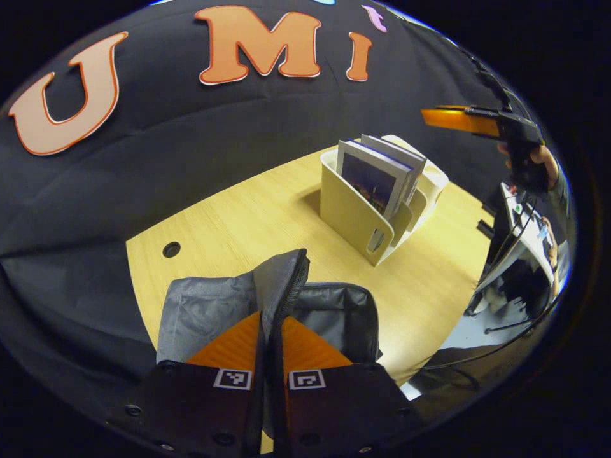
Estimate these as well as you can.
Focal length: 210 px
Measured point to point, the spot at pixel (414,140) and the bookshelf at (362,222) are 128.1 centimetres apart.
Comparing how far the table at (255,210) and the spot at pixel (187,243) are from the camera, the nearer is the spot at pixel (187,243).
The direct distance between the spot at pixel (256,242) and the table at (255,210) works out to 13.6 centimetres.
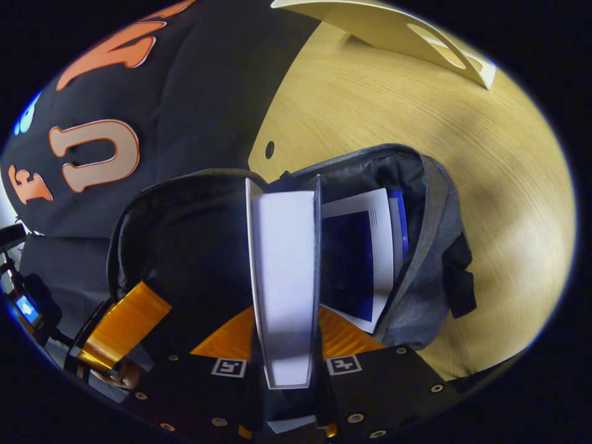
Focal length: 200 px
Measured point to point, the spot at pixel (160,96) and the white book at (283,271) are 51.7 centimetres apart.
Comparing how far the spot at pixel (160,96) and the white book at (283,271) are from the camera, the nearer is the white book at (283,271).
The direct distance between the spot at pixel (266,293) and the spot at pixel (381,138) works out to 23.0 centimetres.
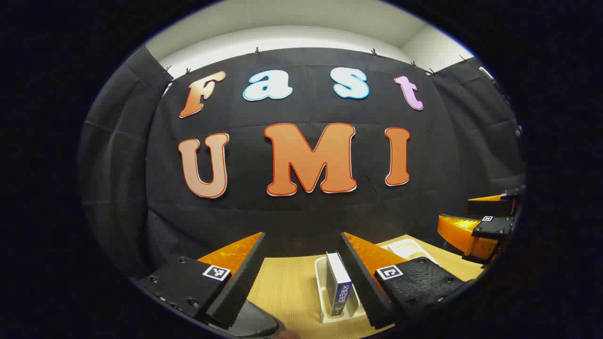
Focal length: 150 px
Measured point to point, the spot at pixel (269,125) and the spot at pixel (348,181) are 34.5 centimetres apart.
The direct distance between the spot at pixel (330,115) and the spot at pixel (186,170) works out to 61.5 centimetres.
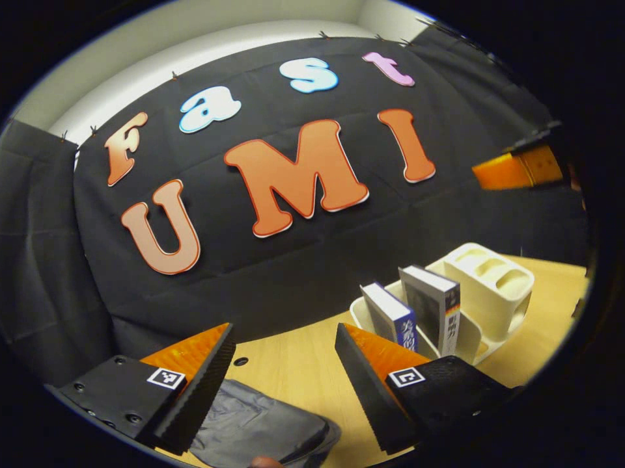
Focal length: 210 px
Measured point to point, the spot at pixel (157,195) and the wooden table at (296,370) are 60.4 centimetres apart.
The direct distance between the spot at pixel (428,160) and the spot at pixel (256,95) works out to 53.3 centimetres.
